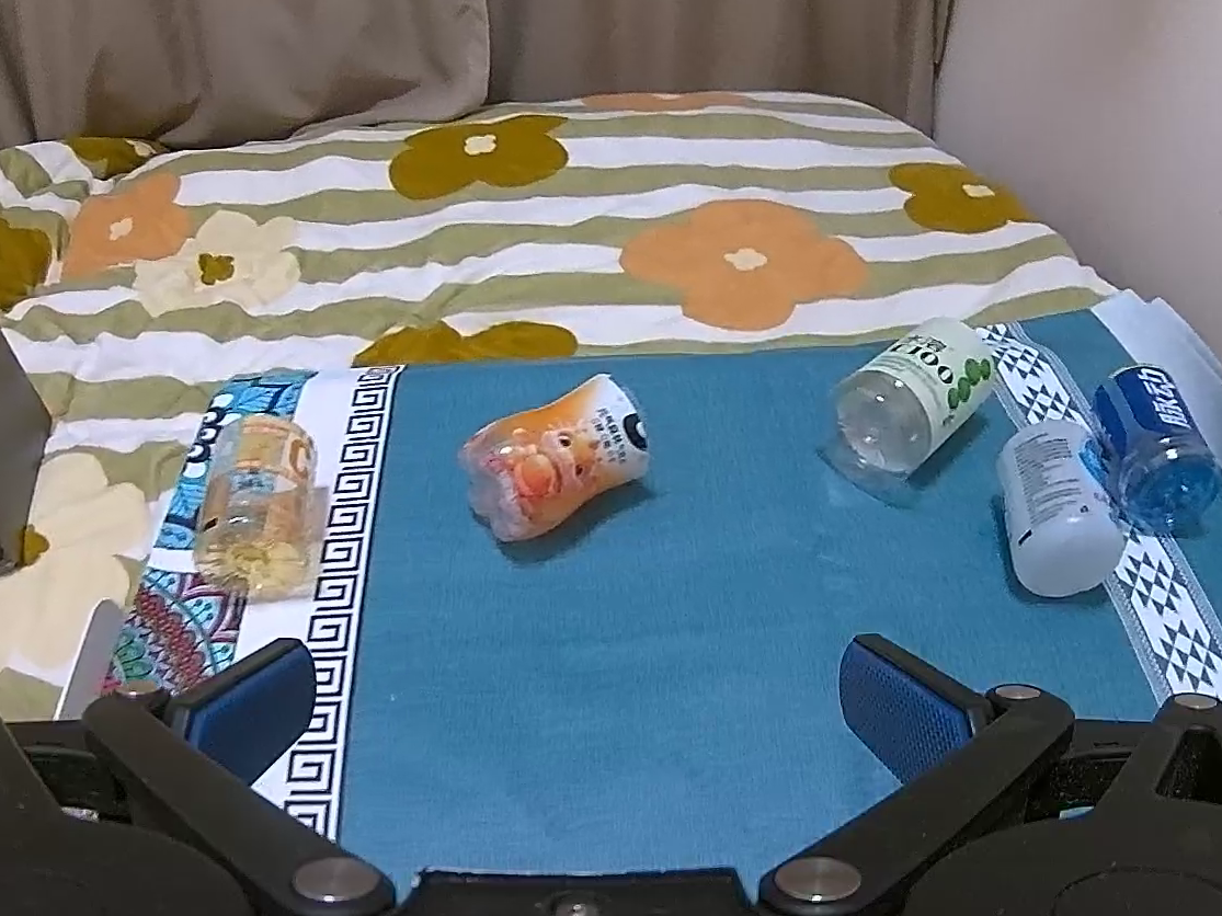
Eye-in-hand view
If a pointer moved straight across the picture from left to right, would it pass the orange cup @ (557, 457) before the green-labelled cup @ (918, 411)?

yes

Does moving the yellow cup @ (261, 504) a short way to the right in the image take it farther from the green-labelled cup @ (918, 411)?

no

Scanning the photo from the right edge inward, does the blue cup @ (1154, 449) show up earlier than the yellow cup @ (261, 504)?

yes

